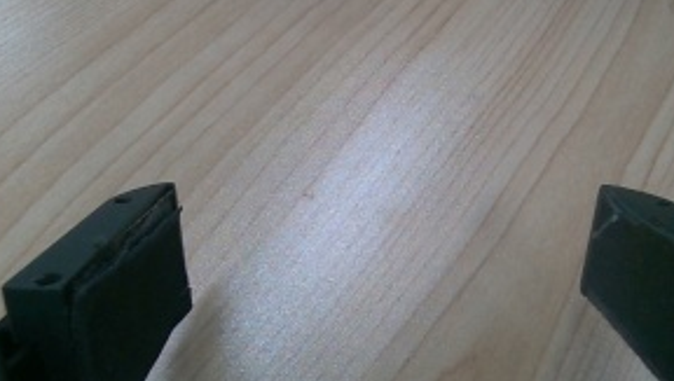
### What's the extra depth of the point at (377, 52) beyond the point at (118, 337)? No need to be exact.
8 centimeters

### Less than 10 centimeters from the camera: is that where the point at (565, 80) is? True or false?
false

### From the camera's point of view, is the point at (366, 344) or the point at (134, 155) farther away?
the point at (134, 155)

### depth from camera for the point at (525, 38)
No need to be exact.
16 centimeters

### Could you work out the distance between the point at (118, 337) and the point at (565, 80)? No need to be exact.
14 centimeters

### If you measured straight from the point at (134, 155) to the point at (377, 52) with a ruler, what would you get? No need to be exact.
7 centimeters

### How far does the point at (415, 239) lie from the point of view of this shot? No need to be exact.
12 centimeters

